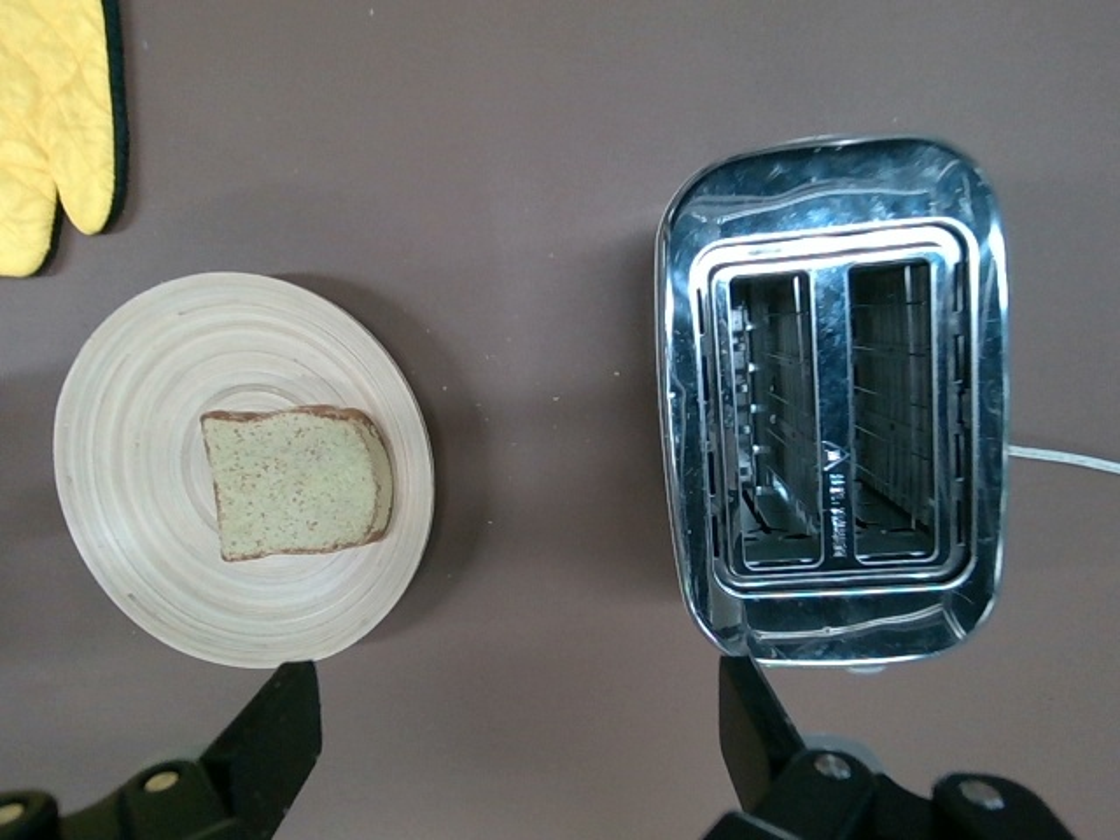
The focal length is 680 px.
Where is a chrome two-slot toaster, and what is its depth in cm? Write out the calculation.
Location: (832, 405)
Opposite edges: (855, 141), (913, 659)
Apparent size = sqrt((913 - 855)^2 + (659 - 141)^2) = 521 px
Physical size: about 24.4 cm
Depth = focal length * physical size / apparent size = 680 * 24.4 / 521 = 31.8 cm
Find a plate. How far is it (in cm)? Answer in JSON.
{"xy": [175, 350], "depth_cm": 51.0}
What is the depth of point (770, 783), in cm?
11.2
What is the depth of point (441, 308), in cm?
50.9
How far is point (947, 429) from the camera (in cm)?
31.0
